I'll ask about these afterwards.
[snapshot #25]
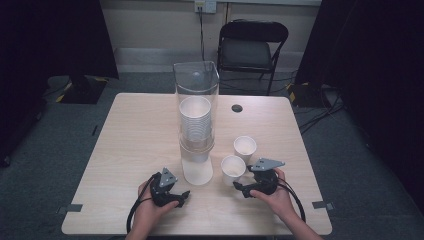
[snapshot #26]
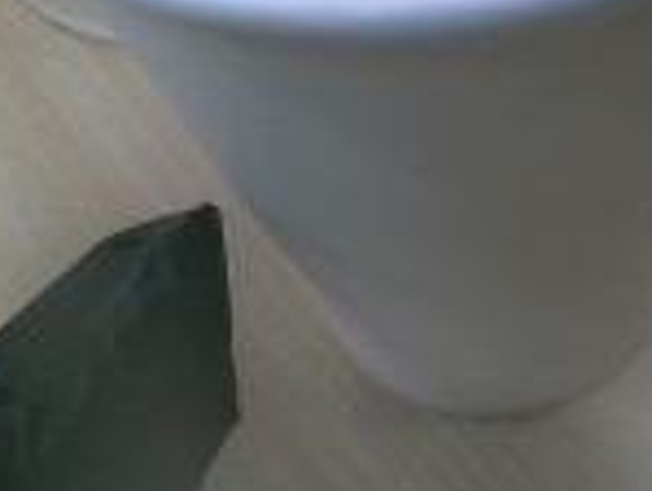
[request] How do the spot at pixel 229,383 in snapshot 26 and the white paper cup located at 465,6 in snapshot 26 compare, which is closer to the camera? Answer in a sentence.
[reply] Between the spot at pixel 229,383 in snapshot 26 and the white paper cup located at 465,6 in snapshot 26, the one that comes first in depth is the white paper cup located at 465,6 in snapshot 26.
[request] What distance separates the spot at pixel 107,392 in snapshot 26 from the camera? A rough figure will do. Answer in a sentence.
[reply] The estimated depth of the spot at pixel 107,392 in snapshot 26 from the camera is 8 centimeters.
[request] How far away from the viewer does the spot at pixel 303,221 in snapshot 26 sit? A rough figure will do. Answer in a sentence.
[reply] The spot at pixel 303,221 in snapshot 26 is at a depth of 9 centimeters.
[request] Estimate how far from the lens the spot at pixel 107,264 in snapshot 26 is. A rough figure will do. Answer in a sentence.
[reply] Relative to the camera, the spot at pixel 107,264 in snapshot 26 sits at a depth of 9 centimeters.
